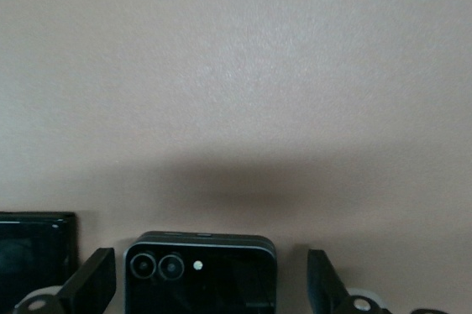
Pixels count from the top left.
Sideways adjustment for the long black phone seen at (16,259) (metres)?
About 0.096 metres to the left.
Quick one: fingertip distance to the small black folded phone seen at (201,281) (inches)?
The gap is 0.7 inches.
